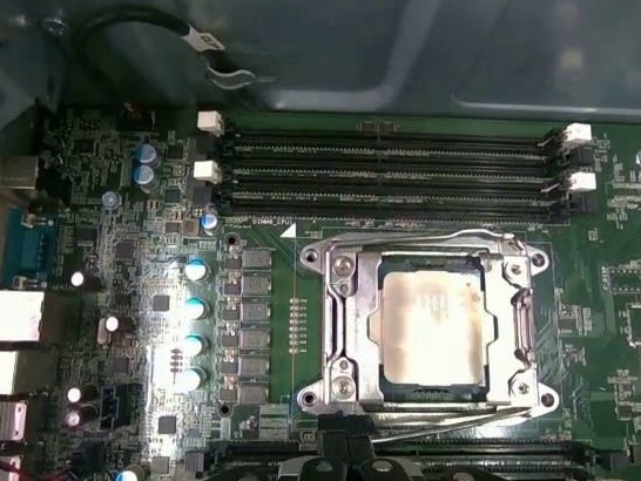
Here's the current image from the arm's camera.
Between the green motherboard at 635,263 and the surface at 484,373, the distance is 8.5cm.
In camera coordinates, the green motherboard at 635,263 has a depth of 19.8cm.
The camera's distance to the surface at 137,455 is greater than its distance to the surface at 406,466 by 5.6cm.
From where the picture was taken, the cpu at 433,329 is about 17.9cm away.
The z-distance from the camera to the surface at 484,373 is 18.0cm.
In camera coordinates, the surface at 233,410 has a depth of 17.8cm.
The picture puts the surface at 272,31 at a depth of 15.9cm.
